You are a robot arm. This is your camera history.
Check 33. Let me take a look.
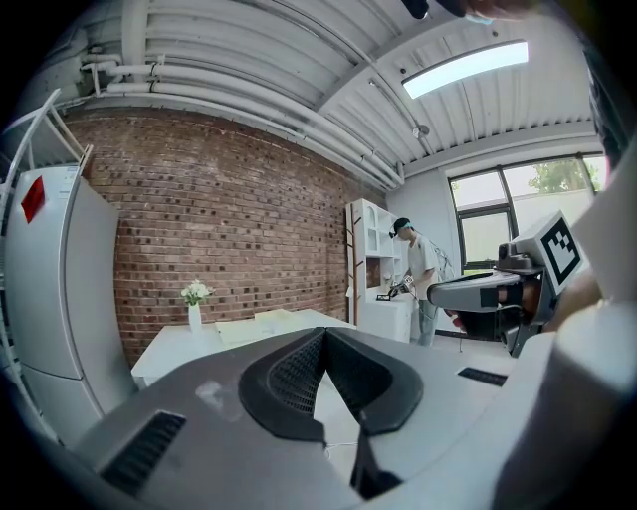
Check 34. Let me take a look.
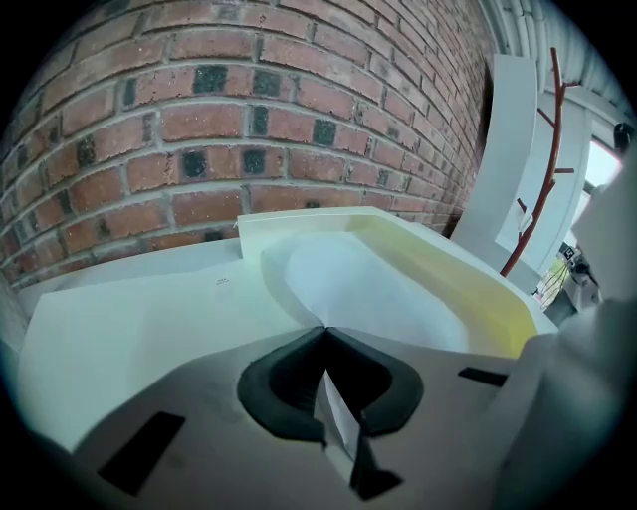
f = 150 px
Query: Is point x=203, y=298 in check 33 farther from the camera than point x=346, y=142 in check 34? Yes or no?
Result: yes
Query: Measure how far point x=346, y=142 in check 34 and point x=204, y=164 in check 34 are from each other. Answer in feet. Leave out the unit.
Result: 0.8
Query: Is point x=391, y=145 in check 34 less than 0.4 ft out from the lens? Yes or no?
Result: no
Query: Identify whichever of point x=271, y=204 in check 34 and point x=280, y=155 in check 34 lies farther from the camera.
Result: point x=271, y=204 in check 34
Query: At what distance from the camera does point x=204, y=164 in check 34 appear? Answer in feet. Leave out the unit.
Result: 0.5
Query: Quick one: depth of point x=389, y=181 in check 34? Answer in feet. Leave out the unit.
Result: 1.1
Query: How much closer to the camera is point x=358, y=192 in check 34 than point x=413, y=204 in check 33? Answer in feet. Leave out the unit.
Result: 6.4
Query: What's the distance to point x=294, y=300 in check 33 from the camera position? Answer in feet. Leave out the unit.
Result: 4.4
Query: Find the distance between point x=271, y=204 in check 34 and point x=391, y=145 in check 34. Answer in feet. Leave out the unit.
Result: 1.0
